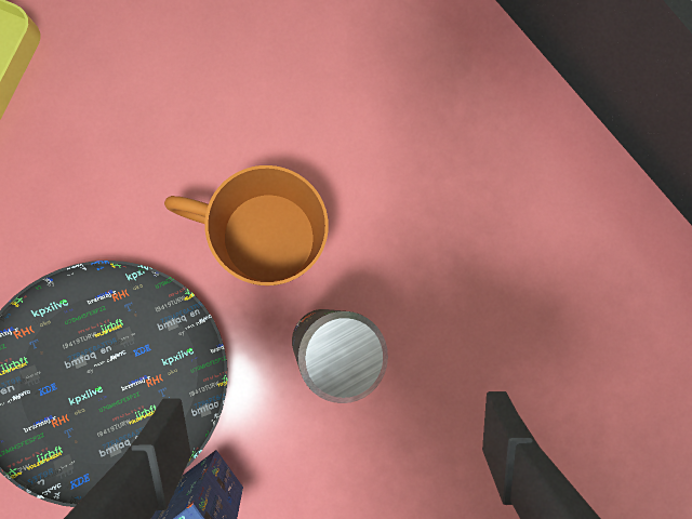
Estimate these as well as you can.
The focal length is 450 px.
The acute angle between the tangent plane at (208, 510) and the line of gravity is 0 deg.
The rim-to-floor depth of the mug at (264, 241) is 65 mm.
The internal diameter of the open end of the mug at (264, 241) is 83 mm.
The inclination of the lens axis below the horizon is 80 deg.
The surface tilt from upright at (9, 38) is 90 deg.
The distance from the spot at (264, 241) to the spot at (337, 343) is 156 mm.
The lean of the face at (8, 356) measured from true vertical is 68 deg.
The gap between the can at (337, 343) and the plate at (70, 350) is 53 mm.
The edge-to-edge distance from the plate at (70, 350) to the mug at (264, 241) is 35 mm.
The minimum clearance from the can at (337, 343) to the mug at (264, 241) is 29 mm.
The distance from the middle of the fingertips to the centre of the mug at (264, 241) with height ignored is 105 mm.
